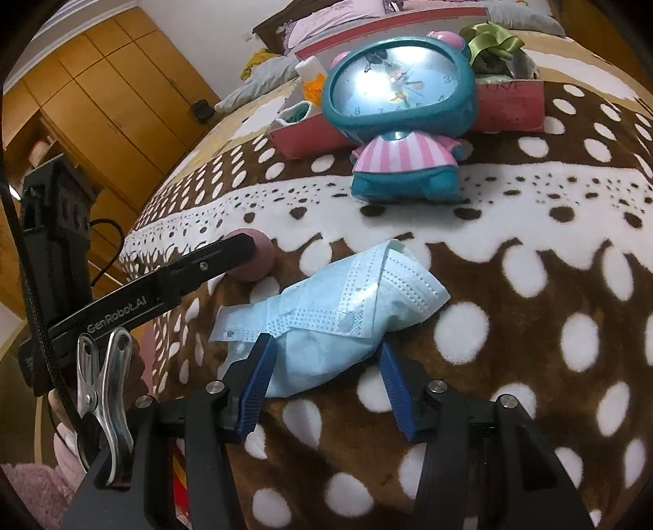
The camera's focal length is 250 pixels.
Taking depth into account, what's the distance between the point at 222,125 and the limp mask at 339,322?
Answer:
around 1.125 m
Not the pixel distance, the real one: how far is the point at 469,214 from the point at 366,434?
Answer:
around 0.135 m
Which lies at the greater depth: the limp mask at 339,322 or the point at 469,214?
Answer:
the point at 469,214
Give an estimate of the distance between the point at 288,347 and the point at 473,203.
Answer:
around 0.138 m
Based on this photo, what's the distance between the point at 158,310 and the point at 410,387?
Answer:
around 0.107 m
Quick one: the point at 222,125 nearer the lens than the point at 288,347? (Y/N)
Answer:
N
Is the point at 410,387 less than 0.048 m out from the lens? (Y/N)
Answer:
N
Quick one: depth of the point at 158,310?
Answer:
around 0.093 m
